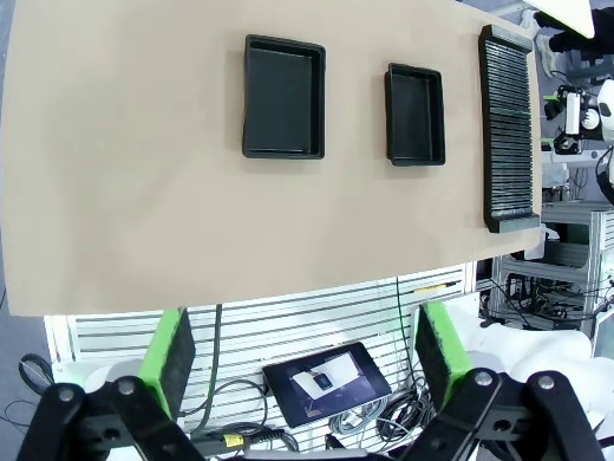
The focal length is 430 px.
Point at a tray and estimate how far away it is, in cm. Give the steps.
Position in the image: (285, 71)
Edges: (246, 96), (324, 97)
Apparent span = sqrt((324 - 246)^2 + (97 - 96)^2) = 78 px
True span: about 12.9 cm
Depth = focal length * true span / apparent span = 430 * 12.9 / 78 = 71.1 cm
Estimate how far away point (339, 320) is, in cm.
89.9
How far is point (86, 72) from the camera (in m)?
0.535
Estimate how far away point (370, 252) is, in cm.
76.8
